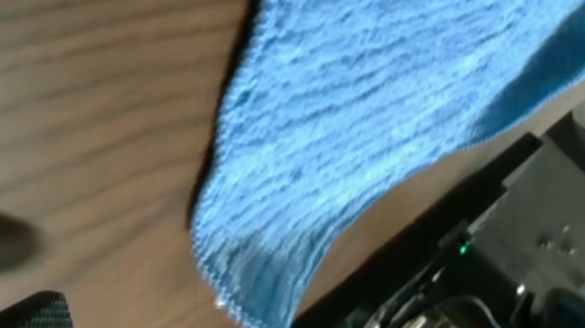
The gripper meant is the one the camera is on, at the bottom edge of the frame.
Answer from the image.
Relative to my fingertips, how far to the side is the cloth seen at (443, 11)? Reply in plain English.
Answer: In the left-right direction, the cloth seen at (443, 11) is displaced from the claw by 4.3 cm to the right.
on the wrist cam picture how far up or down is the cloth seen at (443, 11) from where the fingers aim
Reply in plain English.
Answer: The TCP, moving up or down in the tool frame to center on the cloth seen at (443, 11), needs to go 4.0 cm up.
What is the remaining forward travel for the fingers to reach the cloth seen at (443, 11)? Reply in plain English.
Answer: Along where the gripper points, the separation between its tips and the cloth seen at (443, 11) is 8.1 cm.
